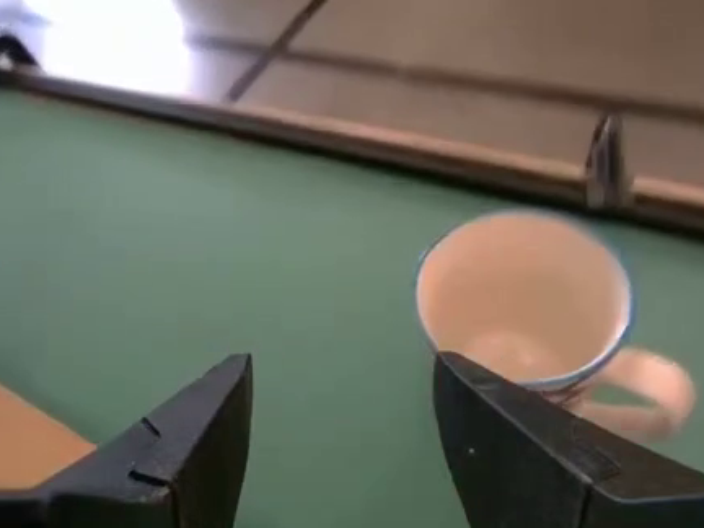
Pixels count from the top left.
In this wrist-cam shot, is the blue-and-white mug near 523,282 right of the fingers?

Yes.

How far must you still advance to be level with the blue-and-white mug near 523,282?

Roughly 11cm.

